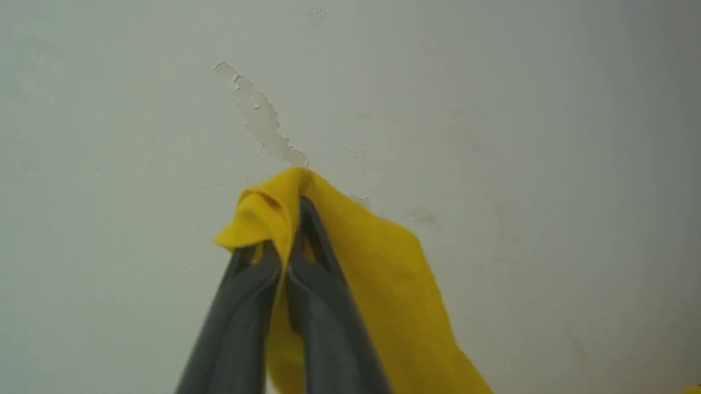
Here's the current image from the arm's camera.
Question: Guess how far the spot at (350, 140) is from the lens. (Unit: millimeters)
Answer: 324 mm from the camera.

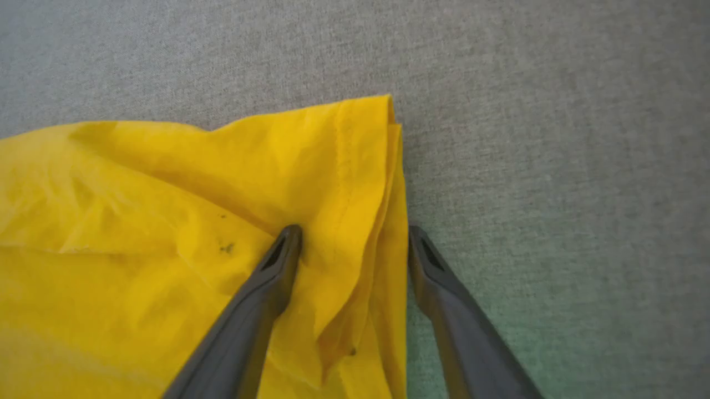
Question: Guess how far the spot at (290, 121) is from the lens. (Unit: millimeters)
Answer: 97 mm from the camera.

